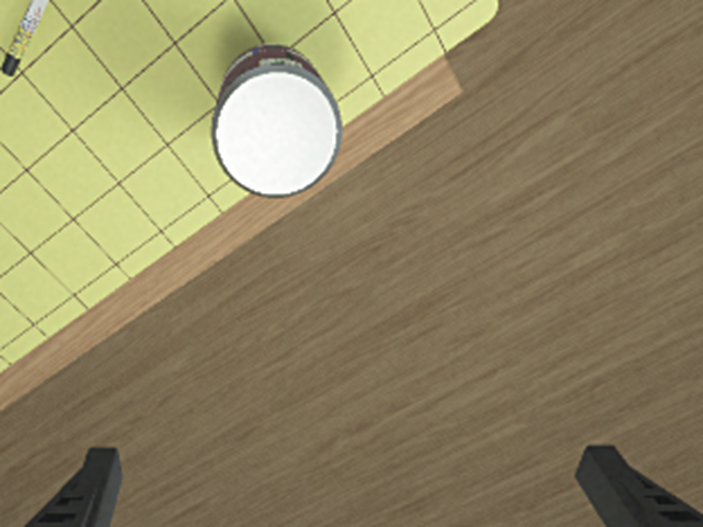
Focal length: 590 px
How distant is the surface at [305, 323] from the can near [276, 122]?
Approximately 105 centimeters.
How far back from the lens is the surface at [41, 402]?
It's 133 centimeters away.
What's nearer the camera in this picture, the surface at [665, 118] or the can near [276, 122]?
The can near [276, 122] is closer to the camera.
